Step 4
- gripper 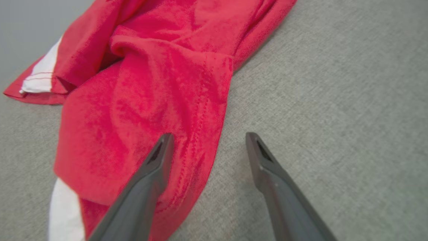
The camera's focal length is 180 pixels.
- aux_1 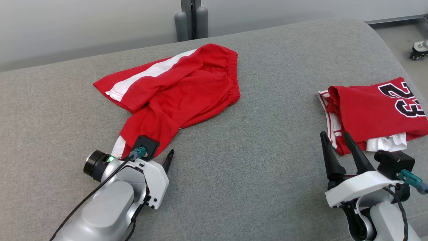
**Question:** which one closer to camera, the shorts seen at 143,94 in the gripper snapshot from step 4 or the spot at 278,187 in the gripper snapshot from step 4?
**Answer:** Closer: the spot at 278,187 in the gripper snapshot from step 4

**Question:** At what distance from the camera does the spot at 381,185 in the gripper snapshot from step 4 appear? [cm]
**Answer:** Approximately 9.2 cm.

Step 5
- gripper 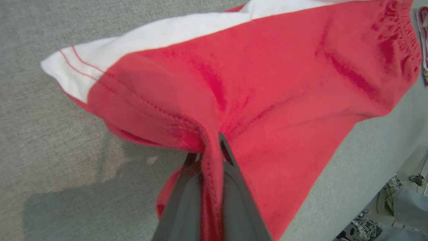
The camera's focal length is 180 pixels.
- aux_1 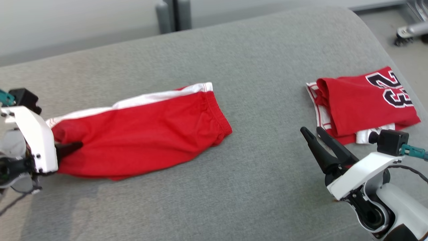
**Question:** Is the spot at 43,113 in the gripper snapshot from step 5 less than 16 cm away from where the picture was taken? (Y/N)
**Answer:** Y.

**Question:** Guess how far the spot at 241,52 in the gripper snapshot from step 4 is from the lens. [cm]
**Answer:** It's about 12.9 cm away.

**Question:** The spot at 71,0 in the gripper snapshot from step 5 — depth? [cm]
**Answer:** Around 12.2 cm.

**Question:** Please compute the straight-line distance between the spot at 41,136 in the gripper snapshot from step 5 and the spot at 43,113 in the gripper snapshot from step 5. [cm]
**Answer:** Approximately 1.5 cm.

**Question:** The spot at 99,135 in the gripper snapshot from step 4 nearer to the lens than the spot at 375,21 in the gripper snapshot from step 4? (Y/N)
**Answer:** Y.

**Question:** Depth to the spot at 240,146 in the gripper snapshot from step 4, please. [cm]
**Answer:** Roughly 10.9 cm.

